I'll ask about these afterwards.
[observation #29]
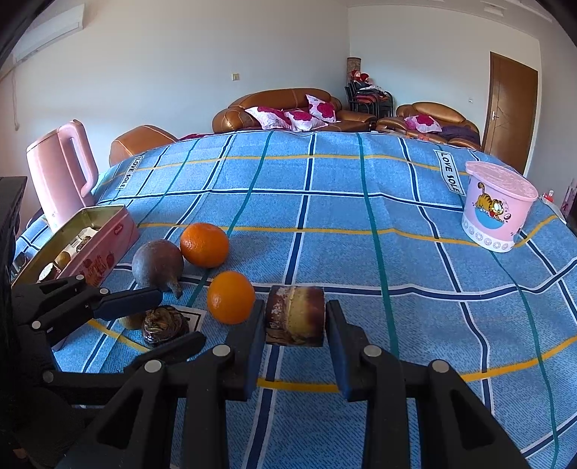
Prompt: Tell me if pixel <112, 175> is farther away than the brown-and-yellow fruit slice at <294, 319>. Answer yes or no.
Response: Yes

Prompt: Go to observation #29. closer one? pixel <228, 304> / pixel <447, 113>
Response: Pixel <228, 304>

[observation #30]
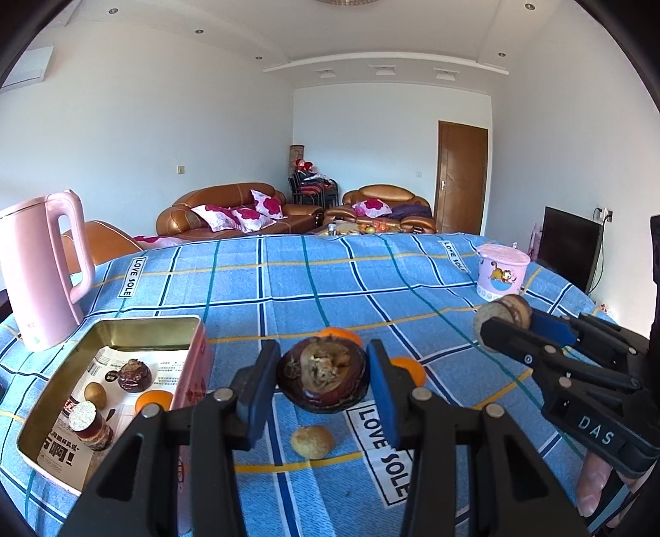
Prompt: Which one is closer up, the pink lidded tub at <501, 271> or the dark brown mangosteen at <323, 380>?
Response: The dark brown mangosteen

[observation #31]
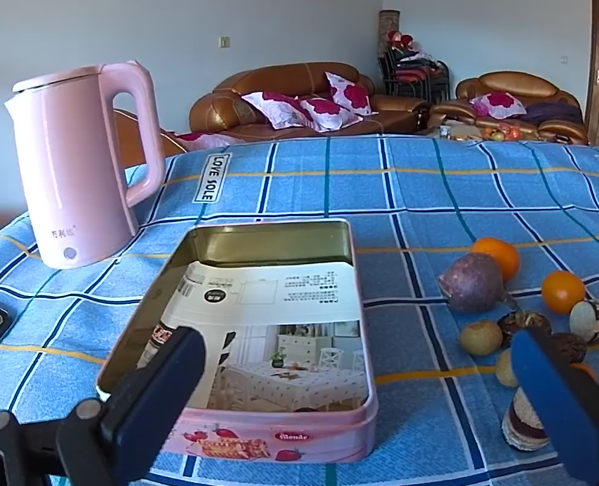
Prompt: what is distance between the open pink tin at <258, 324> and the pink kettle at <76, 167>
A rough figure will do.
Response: Approx. 26 cm

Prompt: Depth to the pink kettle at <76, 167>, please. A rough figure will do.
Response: Approx. 34 cm

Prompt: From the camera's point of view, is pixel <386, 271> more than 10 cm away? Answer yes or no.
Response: Yes

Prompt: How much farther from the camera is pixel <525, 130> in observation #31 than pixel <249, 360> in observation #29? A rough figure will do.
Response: 234 cm

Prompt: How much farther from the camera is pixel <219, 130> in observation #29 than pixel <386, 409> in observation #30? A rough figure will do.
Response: 215 cm

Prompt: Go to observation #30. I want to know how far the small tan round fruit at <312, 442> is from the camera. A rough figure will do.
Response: Approx. 14 cm

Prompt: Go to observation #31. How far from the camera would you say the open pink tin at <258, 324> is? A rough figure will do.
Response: Approx. 28 cm

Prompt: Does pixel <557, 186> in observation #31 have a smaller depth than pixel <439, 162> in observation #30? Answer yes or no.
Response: Yes

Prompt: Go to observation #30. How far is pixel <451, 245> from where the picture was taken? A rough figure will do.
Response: Approx. 50 cm

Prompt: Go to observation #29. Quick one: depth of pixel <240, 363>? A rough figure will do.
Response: Approx. 7 cm

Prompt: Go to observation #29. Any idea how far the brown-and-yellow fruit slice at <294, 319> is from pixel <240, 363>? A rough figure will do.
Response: Approx. 4 cm

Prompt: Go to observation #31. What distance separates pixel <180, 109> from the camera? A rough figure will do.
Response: Approx. 244 cm

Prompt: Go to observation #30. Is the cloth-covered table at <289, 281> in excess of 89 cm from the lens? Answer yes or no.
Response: No

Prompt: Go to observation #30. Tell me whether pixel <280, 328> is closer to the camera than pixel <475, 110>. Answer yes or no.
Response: Yes

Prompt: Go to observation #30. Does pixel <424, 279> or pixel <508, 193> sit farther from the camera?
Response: Pixel <508, 193>

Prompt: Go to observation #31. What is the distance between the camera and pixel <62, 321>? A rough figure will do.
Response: Approx. 27 cm

